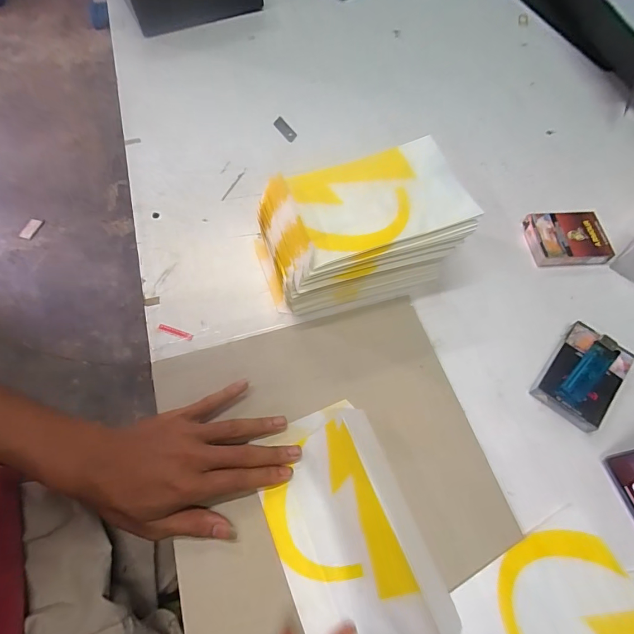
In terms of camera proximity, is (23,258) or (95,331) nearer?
(95,331)

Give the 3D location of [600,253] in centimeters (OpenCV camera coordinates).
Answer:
(33.4, -7.5, 45.6)

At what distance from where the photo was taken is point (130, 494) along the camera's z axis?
0.31 meters

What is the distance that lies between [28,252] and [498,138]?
1563 mm

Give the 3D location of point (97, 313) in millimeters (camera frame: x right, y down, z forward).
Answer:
(-709, -10, 1252)

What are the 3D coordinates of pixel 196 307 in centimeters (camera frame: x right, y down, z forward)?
(-13.8, -1.1, 44.2)

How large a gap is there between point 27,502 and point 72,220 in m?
1.36

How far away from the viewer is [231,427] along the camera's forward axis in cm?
35.1

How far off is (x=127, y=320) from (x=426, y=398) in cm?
111.4

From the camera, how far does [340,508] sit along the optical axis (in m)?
0.33

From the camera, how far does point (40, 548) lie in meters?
0.38

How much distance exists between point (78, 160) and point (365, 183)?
166.4 centimetres

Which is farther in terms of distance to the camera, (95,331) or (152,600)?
(95,331)

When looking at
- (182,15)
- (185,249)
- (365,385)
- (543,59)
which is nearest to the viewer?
(365,385)

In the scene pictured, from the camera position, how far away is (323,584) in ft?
1.03

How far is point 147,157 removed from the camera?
1.853 feet

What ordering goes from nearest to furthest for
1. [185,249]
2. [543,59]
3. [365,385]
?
1. [365,385]
2. [185,249]
3. [543,59]

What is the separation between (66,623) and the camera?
13.62 inches

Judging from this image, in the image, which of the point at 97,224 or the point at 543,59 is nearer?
the point at 543,59

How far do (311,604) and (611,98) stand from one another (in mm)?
786

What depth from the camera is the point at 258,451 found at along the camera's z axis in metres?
0.34

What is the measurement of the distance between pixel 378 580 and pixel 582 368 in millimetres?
277

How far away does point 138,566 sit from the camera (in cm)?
41.3
